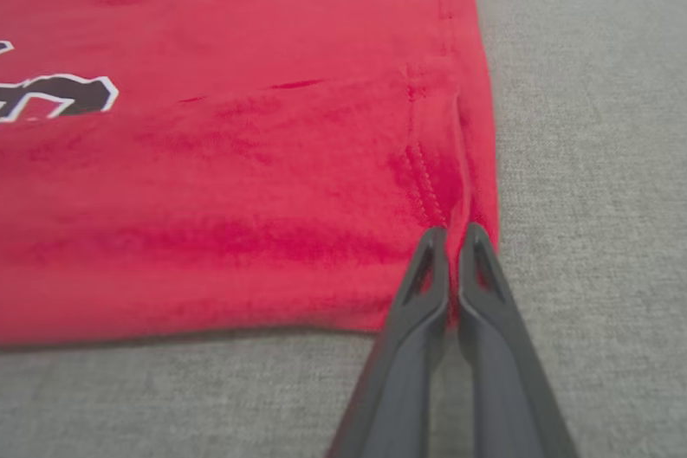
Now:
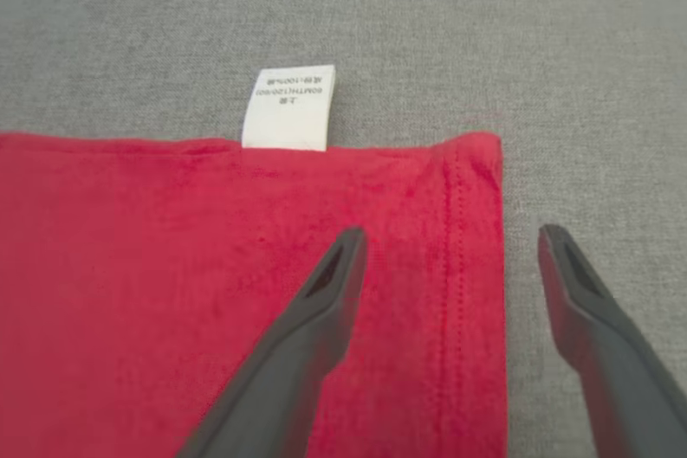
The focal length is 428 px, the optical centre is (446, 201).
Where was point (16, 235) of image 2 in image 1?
[168, 66]
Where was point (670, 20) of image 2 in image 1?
out of view
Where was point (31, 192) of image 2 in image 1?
[182, 45]
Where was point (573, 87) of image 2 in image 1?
out of view
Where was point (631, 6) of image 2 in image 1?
out of view
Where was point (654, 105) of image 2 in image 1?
[643, 4]
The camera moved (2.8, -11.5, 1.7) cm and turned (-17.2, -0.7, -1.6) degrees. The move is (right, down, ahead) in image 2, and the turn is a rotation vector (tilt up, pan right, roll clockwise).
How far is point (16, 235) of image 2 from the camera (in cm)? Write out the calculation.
In image 1: (168, 66)
Lens distortion: too large to triangulate
Depth by eye ~ 12.9 cm
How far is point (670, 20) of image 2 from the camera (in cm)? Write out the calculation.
In image 1: out of view, so can't triangulate
Depth by eye ~ 16.7 cm
